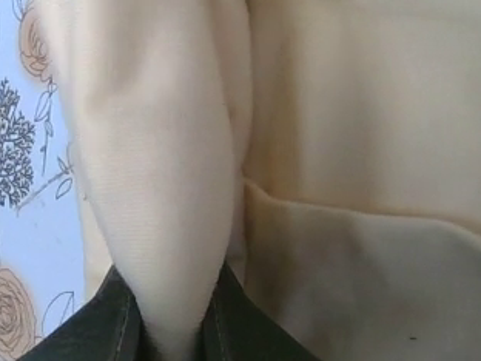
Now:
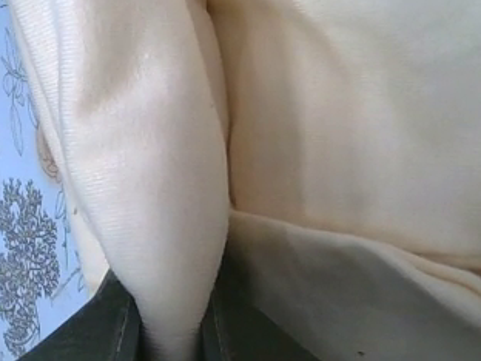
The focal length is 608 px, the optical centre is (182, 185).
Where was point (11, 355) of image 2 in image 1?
out of view
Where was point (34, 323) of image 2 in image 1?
out of view
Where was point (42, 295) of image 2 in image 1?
[5, 204]
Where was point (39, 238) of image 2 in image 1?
[9, 142]
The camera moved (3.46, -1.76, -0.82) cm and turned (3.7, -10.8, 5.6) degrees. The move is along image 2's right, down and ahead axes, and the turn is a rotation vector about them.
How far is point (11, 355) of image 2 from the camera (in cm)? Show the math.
In image 1: out of view, so can't triangulate
Depth ≈ 27.1 cm
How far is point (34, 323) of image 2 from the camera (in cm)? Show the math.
In image 1: out of view, so can't triangulate
Depth ≈ 24.7 cm
